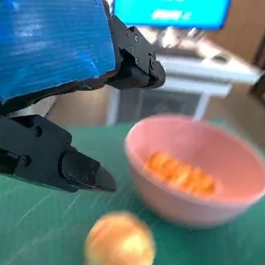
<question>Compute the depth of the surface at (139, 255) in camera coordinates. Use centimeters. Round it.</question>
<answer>From the look of it, the surface at (139, 255) is 22 centimeters from the camera.</answer>
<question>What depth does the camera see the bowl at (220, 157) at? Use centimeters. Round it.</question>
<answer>The bowl at (220, 157) is at a depth of 36 centimeters.</answer>
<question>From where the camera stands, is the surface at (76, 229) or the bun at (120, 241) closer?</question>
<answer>Comparing the surface at (76, 229) and the bun at (120, 241), the smaller distance from the camera belongs to the bun at (120, 241).</answer>
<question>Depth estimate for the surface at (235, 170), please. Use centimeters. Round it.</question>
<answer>The camera sees the surface at (235, 170) at a depth of 34 centimeters.</answer>
